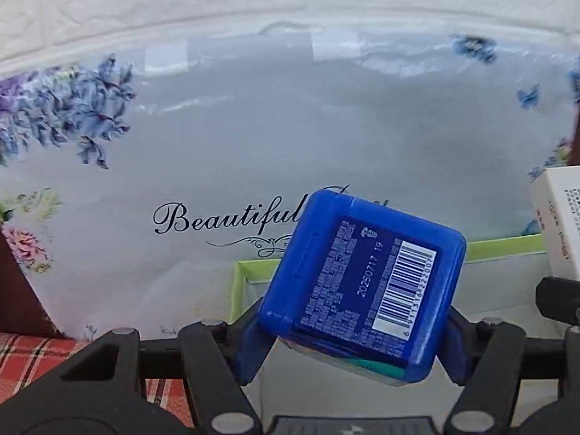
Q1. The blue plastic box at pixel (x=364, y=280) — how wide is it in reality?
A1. 5.2 centimeters.

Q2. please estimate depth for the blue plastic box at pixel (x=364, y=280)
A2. 12.0 centimeters.

